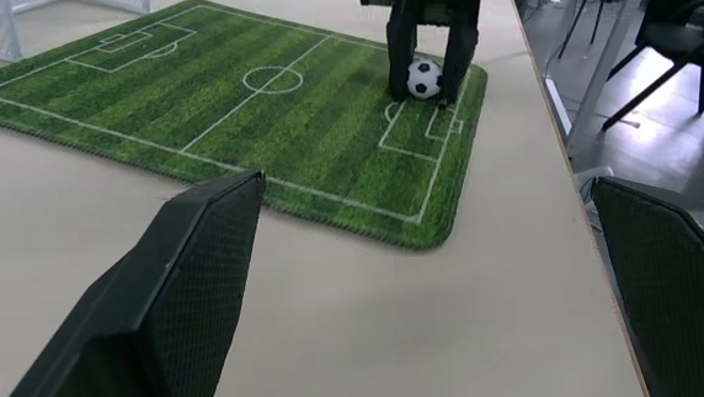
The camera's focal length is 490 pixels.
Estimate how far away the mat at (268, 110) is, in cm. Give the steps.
True span: about 25.2 cm
Opposite edges: (41, 53), (468, 161)
Span in pixels = sqrt((468 - 41)^2 + (161 - 53)^2) = 440 px
Distance from the camera = focal length * true span / span in pixels = 490 * 25.2 / 440 = 28.1 cm
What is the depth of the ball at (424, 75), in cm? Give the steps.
True span: about 2.5 cm
Opposite edges: (422, 99), (426, 59)
Span in pixels = sqrt((426 - 422)^2 + (99 - 59)^2) = 40 px
Distance from the camera = focal length * true span / span in pixels = 490 * 2.5 / 40 = 30.6 cm
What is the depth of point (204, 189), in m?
0.08
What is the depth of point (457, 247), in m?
0.21
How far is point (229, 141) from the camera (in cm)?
23.7
